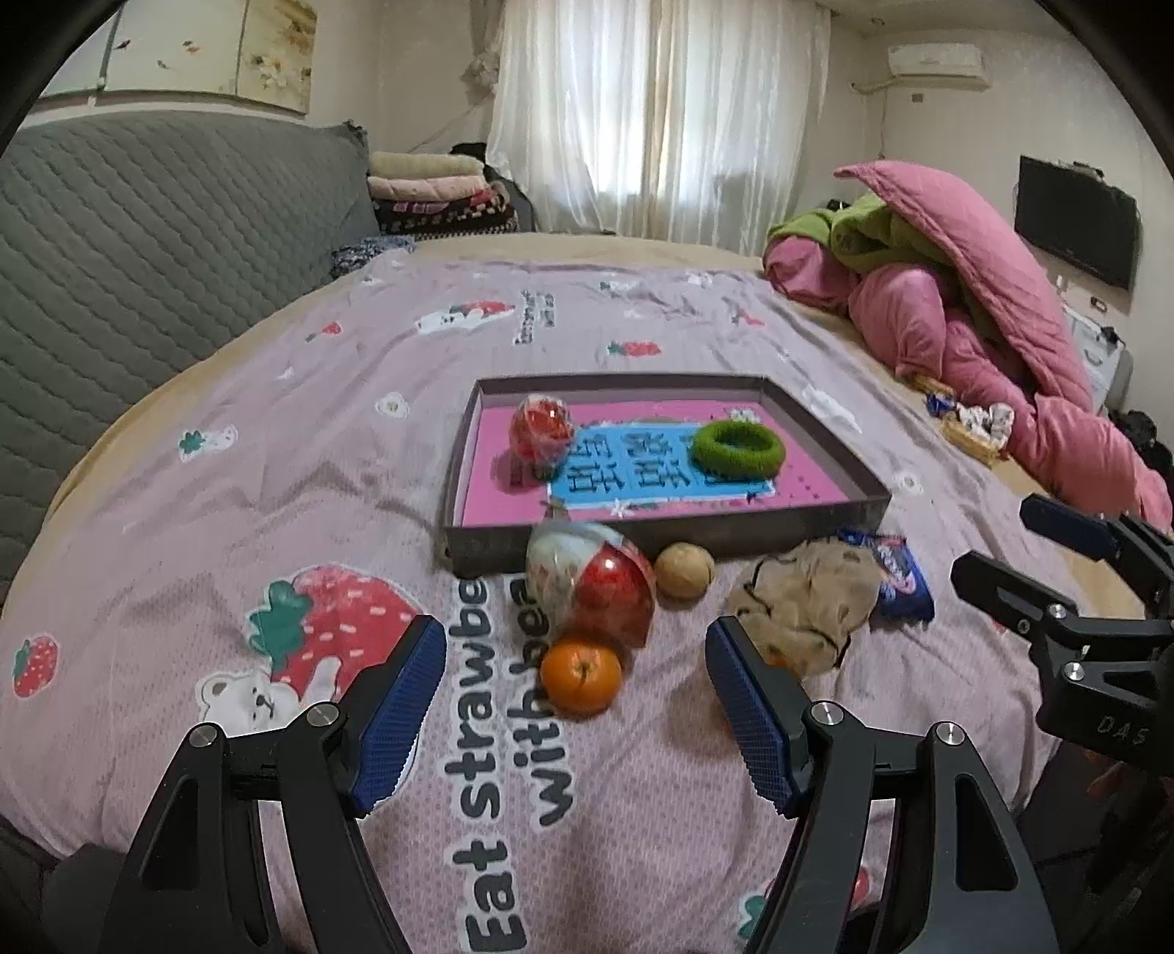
1. Reading the photo right to left like a line of Arabic text, do you come to the crumpled beige cloth at column 806, row 601 after or before the photo's centre?
before
2. Using clock directions with 12 straight ahead, is the crumpled beige cloth at column 806, row 601 nearer 9 o'clock or 3 o'clock for someone in front of the camera facing it?
9 o'clock
